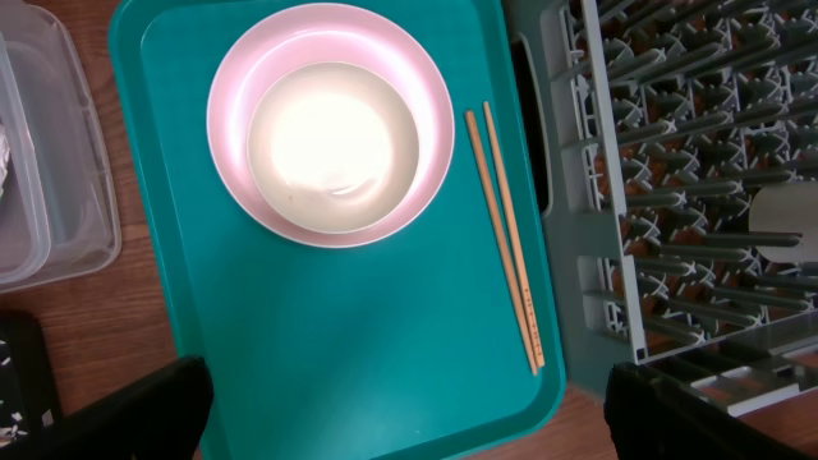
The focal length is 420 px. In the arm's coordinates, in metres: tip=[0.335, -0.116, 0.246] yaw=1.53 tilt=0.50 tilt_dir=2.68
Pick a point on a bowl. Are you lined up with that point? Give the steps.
Bowl: at (316, 33)
Going straight down, the gripper lands at: (342, 271)
Error right in the picture ≈ -0.022 m
Error up in the picture ≈ 0.187 m
Picture right, in the arm's axes = (cos(yaw), sin(yaw)) = (cos(1.53), sin(1.53)) = (0.041, 0.999)
Picture up, in the arm's axes = (-sin(yaw), cos(yaw)) = (-0.999, 0.041)
Move = error right × picture right + error up × picture up = -0.022 × (0.041, 0.999) + 0.187 × (-0.999, 0.041) = (-0.188, -0.014) m
New position = tip + move = (0.335, -0.116) + (-0.188, -0.014) = (0.147, -0.130) m
Length of the move = √((-0.188)² + (-0.014)²) = 0.189 m
Lined up (within 0.02 m)? 0.189 ≥ 0.02, so no
